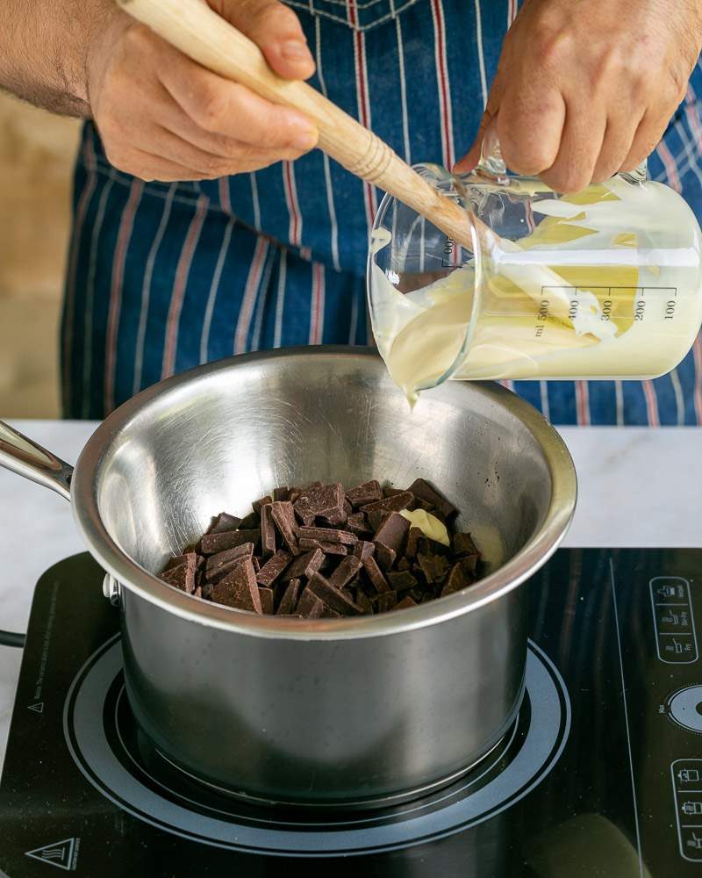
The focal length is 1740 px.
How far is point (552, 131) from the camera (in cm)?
78.0
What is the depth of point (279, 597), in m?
0.816
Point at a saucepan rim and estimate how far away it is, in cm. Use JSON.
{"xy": [320, 626], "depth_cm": 69.2}
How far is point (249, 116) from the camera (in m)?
0.703
